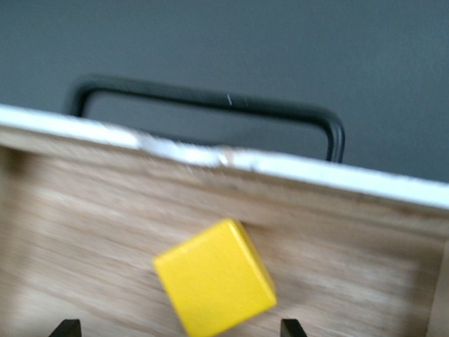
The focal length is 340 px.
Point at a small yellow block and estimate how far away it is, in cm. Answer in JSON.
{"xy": [216, 280], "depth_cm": 17.2}
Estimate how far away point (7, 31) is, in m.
0.357
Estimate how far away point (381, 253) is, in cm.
19.7
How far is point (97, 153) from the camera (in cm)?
18.6
